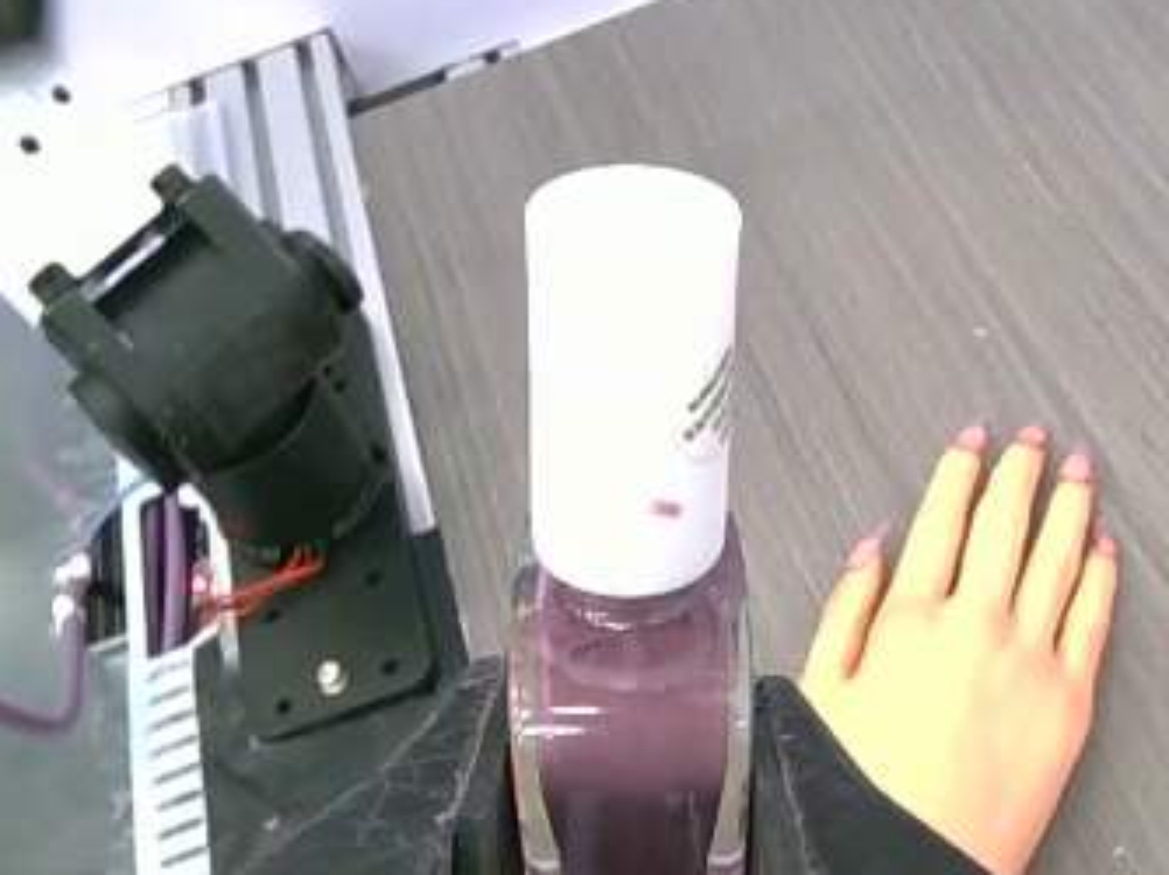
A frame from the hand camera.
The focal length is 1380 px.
To get to the bottle, what vertical direction in the photo does the white cap located at (631, 243) need to move in? down
If the fingers spread to 0.029 m, is the white cap located at (631, 243) too wide for them? Answer yes or no. no
